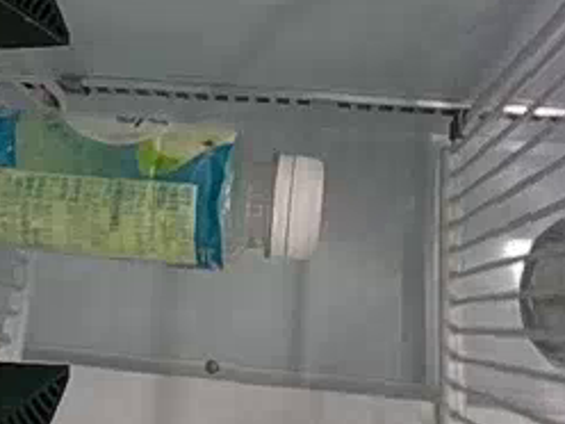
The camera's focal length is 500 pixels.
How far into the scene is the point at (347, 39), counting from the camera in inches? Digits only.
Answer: 10.6
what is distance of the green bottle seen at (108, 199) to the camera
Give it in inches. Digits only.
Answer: 6.7
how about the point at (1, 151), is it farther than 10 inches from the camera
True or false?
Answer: false
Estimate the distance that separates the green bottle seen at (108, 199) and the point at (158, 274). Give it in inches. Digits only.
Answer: 7.5
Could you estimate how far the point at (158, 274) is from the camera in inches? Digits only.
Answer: 13.8
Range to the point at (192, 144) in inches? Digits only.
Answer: 6.9
